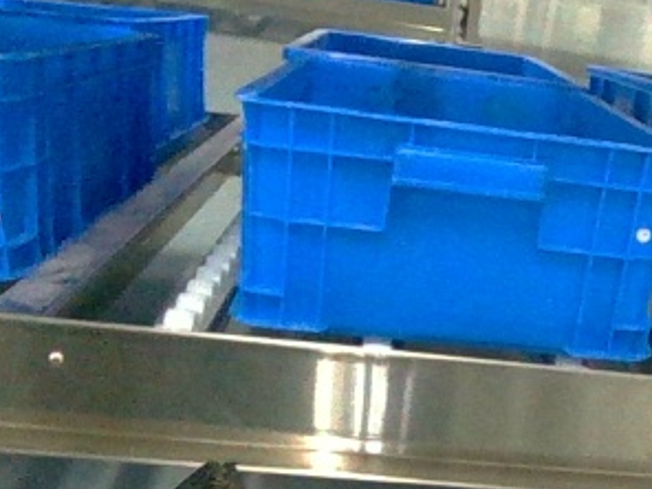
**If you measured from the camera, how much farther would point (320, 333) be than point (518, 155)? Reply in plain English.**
The gap is 9.6 centimetres.

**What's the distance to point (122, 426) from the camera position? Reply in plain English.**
I'd estimate 62.2 centimetres.

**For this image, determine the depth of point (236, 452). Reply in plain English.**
I'd say 59.6 centimetres.

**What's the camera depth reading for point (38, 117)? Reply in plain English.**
It's about 71.0 centimetres away.

